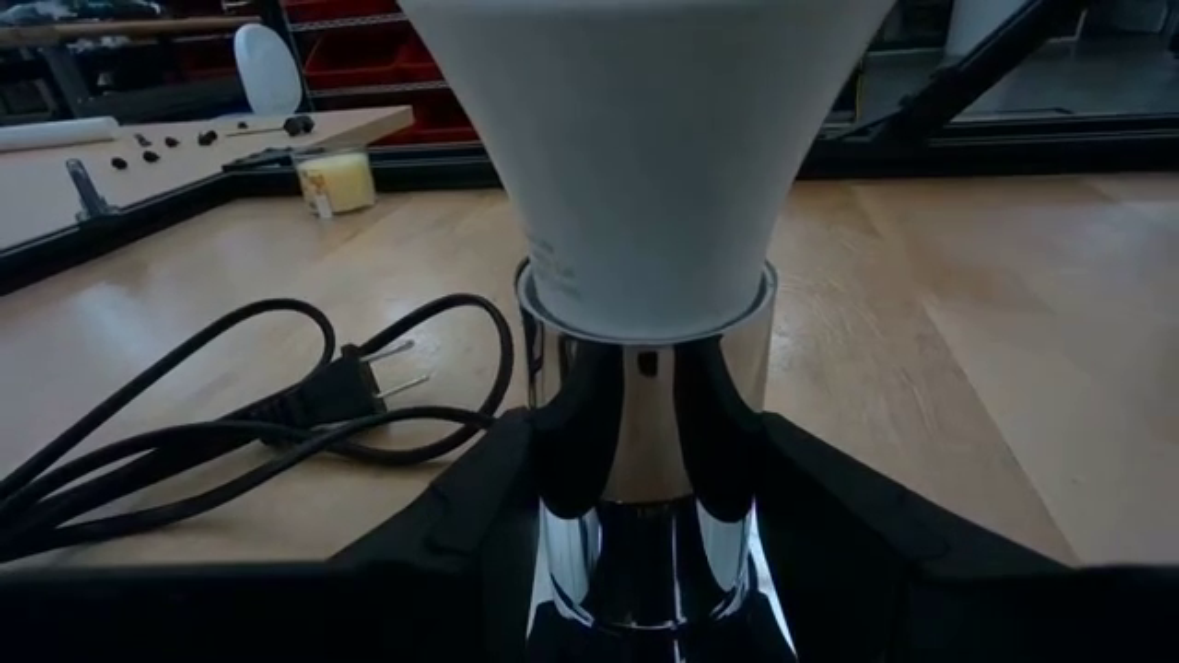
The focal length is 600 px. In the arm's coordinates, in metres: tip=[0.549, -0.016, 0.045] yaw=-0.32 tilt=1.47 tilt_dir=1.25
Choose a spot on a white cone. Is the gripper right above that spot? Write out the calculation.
White cone: at (649, 102)
Where the gripper would land: (653, 618)
Gap right in the image ≈ -0.002 m
Gap up in the image ≈ -0.026 m (measured parallel to the ground, though from here the point appears above the landing spot)
Image right, in the arm's axes = (cos(yaw), sin(yaw)) = (cos(-0.32), sin(-0.32)) = (0.949, -0.315)
Image up, in the arm's axes = (-sin(yaw), cos(yaw)) = (0.315, 0.949)
Move = gap right × image right + gap up × image up = -0.002 × (0.949, -0.315) + (-0.026) × (0.315, 0.949) = (-0.010, -0.024) m
Goal = tip + move = (0.549, -0.016) + (-0.010, -0.024) = (0.539, -0.040) m
Length of the move = √((-0.010)² + (-0.024)²) = 0.026 m
Lined up (within 0.02 m)? 0.026 ≥ 0.02, so no
